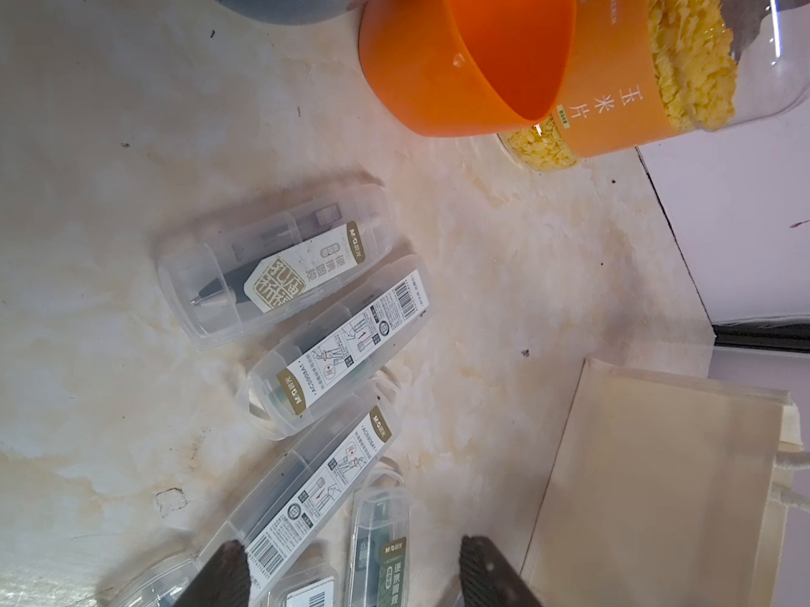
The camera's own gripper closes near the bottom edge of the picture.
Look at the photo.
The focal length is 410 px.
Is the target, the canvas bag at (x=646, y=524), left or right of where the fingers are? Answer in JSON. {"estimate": "right"}
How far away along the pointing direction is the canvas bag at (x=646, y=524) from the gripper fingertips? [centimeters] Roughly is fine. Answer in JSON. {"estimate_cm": 18}
